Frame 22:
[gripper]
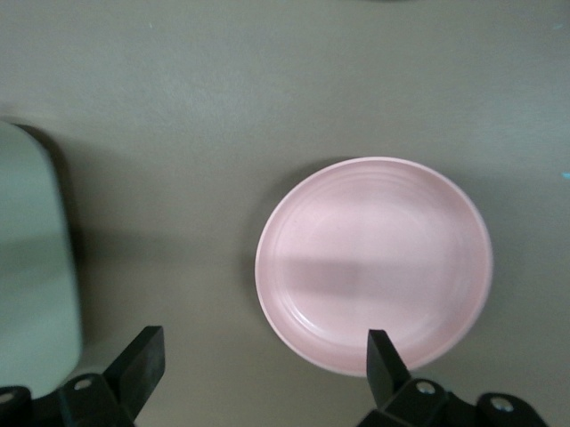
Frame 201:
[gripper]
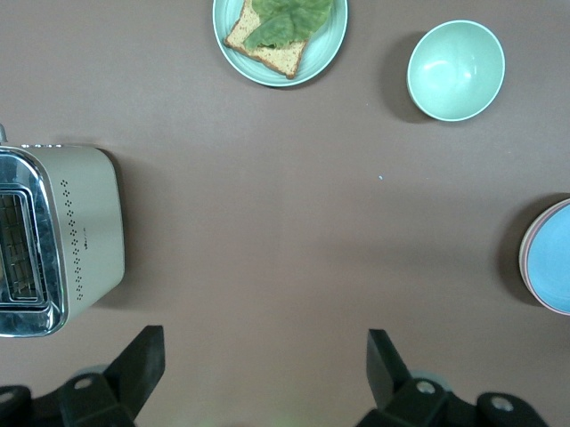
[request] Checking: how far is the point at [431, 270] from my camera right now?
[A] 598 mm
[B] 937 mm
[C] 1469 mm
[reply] A
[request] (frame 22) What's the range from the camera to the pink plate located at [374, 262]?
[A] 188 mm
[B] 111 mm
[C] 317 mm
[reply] C
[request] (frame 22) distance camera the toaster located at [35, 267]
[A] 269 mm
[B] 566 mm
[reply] A
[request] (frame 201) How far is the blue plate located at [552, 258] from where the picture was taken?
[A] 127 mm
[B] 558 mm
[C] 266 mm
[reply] B
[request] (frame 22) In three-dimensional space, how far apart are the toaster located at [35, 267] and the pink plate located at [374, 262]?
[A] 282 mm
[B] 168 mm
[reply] A
